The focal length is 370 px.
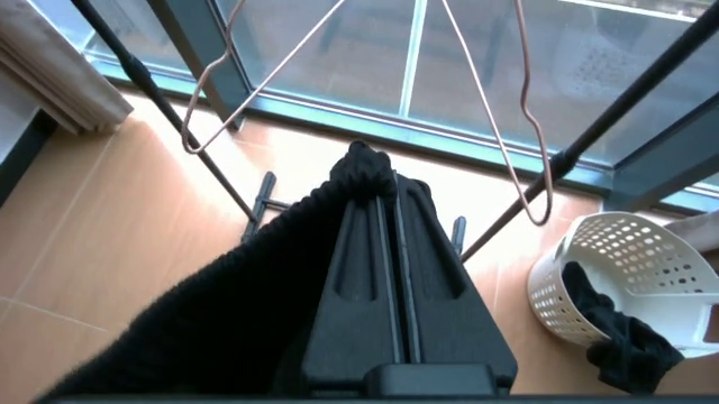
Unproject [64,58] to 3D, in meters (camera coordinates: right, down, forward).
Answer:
(-1.045, -0.520, 1.298)

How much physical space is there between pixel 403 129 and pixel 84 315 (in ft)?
4.50

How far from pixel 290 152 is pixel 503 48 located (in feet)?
2.86

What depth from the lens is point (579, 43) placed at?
97.0 centimetres

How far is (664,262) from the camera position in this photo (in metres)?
1.10

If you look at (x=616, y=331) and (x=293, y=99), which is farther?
(x=293, y=99)

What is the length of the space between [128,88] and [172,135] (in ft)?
1.16

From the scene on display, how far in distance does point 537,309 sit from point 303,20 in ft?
3.99

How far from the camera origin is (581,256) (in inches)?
51.53

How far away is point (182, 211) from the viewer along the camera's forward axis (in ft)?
4.70

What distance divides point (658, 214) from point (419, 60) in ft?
3.57

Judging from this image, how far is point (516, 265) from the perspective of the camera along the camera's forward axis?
4.381ft

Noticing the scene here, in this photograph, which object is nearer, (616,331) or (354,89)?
(616,331)

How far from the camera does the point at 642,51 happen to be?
940mm

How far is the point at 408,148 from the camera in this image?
1486 millimetres

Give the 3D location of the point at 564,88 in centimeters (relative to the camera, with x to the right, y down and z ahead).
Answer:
(65.1, -36.0, 112.5)

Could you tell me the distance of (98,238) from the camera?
4.600 feet

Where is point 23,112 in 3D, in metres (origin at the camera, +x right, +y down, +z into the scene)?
(-1.391, -0.380, 1.513)

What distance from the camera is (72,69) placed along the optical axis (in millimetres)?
1336

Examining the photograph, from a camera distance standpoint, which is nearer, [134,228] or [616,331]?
[616,331]

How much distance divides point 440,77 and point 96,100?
4.459 ft
